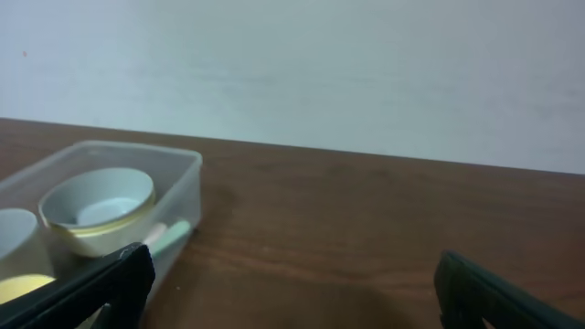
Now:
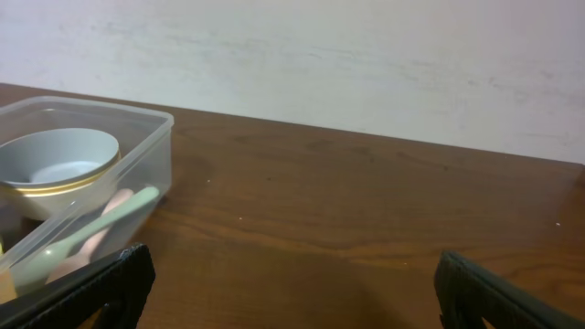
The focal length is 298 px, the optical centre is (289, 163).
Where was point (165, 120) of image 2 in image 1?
[195, 158]
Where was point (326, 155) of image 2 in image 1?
[348, 180]
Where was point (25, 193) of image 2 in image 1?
[76, 233]
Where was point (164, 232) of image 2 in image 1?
[196, 264]
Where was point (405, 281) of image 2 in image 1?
[431, 310]
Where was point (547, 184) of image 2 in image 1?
[584, 201]
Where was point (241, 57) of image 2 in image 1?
[262, 89]
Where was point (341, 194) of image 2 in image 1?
[364, 220]
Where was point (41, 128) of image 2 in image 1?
[86, 170]
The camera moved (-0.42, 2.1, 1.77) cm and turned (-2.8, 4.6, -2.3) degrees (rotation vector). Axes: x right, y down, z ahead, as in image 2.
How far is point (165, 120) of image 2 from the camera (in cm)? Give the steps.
Same point in image 1: (195, 158)
Lens distortion: small
With the camera's turn undone = (195, 158) rotated by (2.8, -4.6, 2.3) degrees = (168, 139)
Parallax in y = 139 - 120 = 19 px
Pixels from centre = 139 - 163 = -24 px
Depth = (focal length * move down - pixels from centre * move ahead) / parallax = (298 * 2.1 - (-24) * 1.77) / 19 = (625.8 - (-42.48)) / 19 = 668.28 / 19 = 35.2 cm
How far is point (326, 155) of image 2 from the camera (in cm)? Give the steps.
Same point in image 1: (348, 180)
Lens distortion: small
With the camera's turn undone = (348, 180) rotated by (2.8, -4.6, 2.3) degrees = (323, 167)
Parallax in y = 167 - 155 = 12 px
Pixels from centre = 167 - 163 = 4 px
Depth = (focal length * move down - pixels from centre * move ahead) / parallax = (298 * 2.1 - 4 * 1.77) / 12 = (625.8 - 7.08) / 12 = 618.72 / 12 = 51.6 cm
